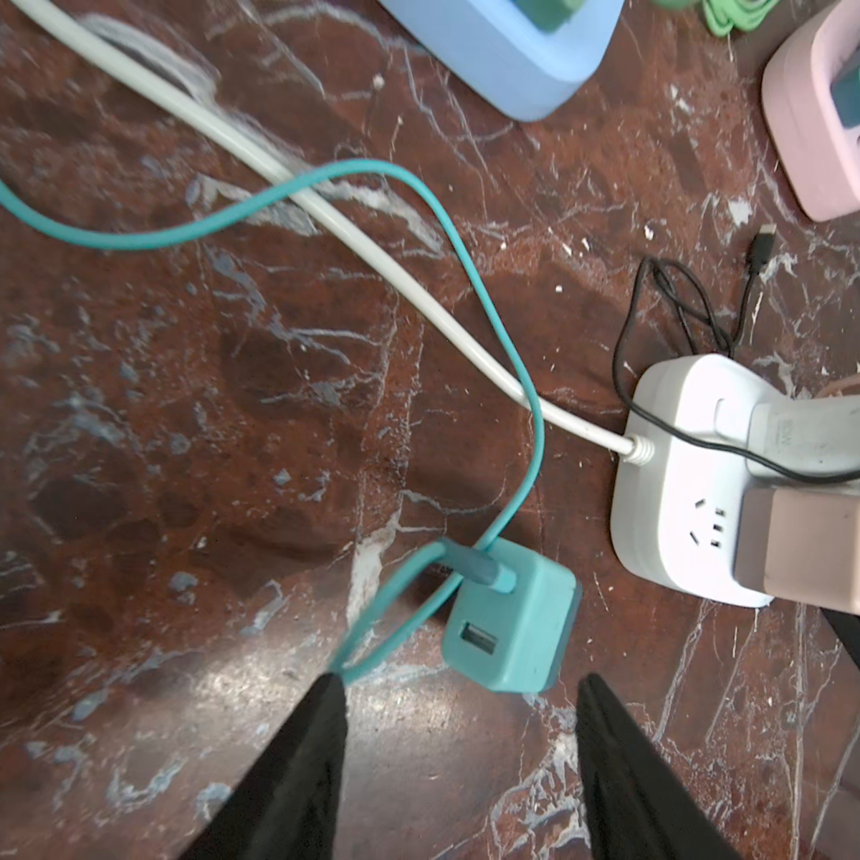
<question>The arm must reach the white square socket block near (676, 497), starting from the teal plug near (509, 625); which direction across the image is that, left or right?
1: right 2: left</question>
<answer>1</answer>
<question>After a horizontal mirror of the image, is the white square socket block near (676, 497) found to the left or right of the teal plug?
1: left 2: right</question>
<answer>1</answer>
